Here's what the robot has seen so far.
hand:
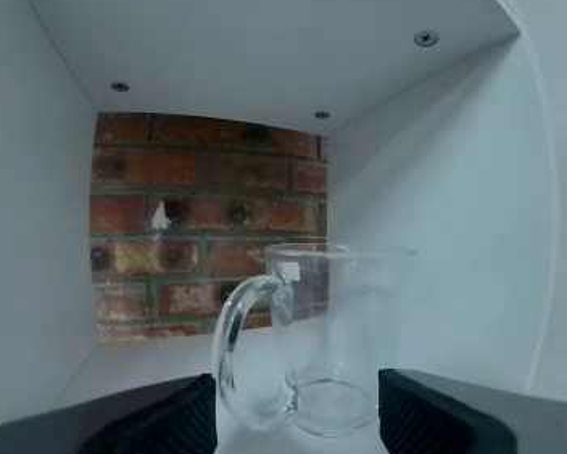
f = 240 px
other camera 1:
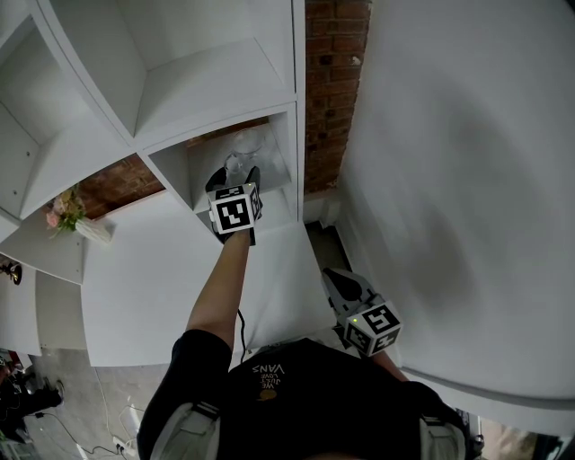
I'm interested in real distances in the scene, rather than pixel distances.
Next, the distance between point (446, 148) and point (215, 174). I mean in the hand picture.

roughly 275 mm

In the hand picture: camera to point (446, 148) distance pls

roughly 145 mm

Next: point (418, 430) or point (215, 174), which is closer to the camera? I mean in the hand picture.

point (418, 430)

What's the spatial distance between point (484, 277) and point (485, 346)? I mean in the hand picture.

roughly 44 mm

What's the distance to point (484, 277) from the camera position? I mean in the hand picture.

roughly 118 mm

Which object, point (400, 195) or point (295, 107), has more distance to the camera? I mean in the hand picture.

point (295, 107)

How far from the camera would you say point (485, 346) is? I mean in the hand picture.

roughly 110 mm

